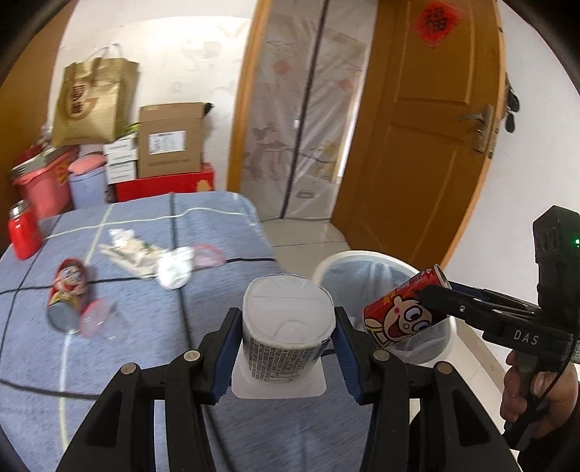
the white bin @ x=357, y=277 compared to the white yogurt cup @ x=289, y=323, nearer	the white yogurt cup
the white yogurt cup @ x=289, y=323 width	4 cm
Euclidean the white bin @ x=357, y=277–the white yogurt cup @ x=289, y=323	32 cm
